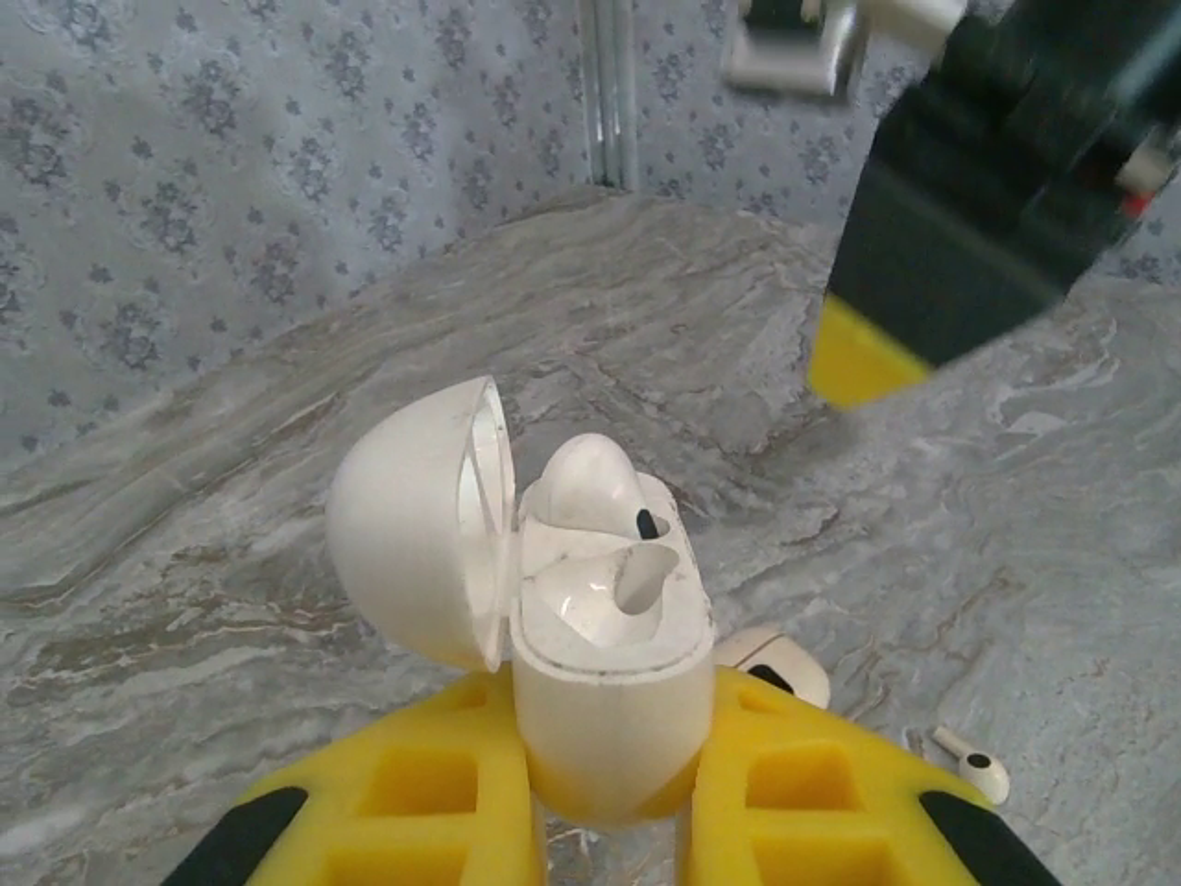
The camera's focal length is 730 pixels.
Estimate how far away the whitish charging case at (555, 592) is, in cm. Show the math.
Actual size ≈ 4.6 cm
Edges: (388, 418), (701, 745)
Apparent size = √((701 − 388)² + (745 − 418)²) = 453 px
Distance from the camera = focal length × actual size ÷ apparent size = 730 × 4.6 ÷ 453 = 7.4 cm
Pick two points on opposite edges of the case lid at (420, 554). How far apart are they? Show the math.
Actual size ≈ 2.8 cm
Edges: (420, 399), (420, 654)
Apparent size = 654 − 399 = 255 px
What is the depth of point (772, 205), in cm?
77.3
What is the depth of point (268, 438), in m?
0.45
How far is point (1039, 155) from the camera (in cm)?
16.8
